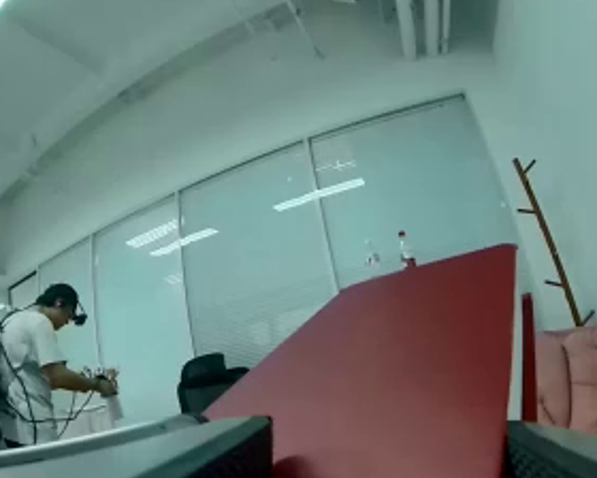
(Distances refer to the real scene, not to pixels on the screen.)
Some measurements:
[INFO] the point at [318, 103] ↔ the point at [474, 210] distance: 128.2 cm
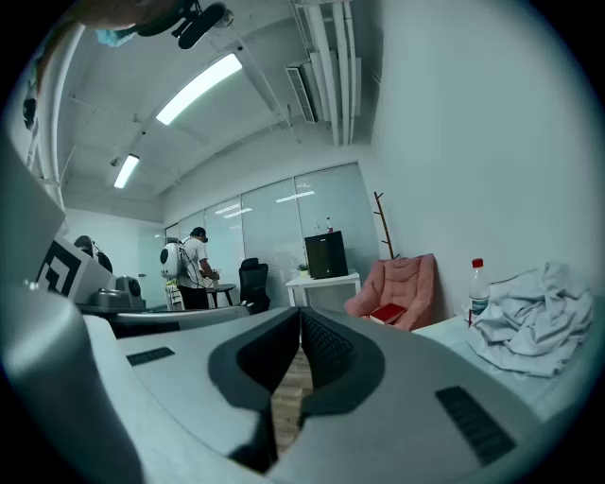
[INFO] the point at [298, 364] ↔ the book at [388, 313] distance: 96.0 cm
